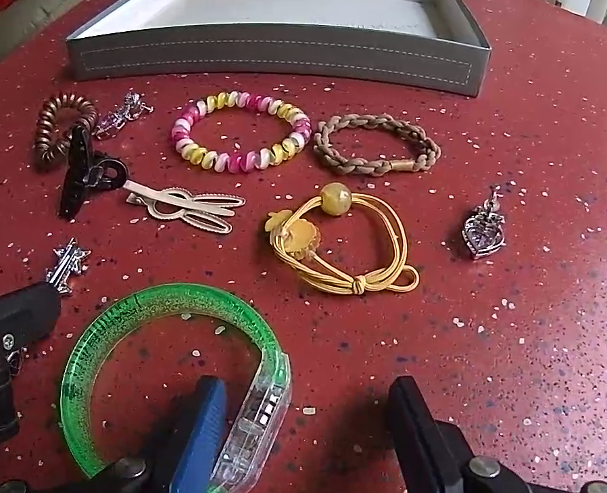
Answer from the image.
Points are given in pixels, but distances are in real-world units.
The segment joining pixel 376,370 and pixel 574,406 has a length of eight centimetres.
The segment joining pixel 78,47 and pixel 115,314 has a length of twenty-two centimetres.
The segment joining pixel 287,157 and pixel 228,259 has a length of six centimetres.
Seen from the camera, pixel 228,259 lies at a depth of sixteen centimetres.
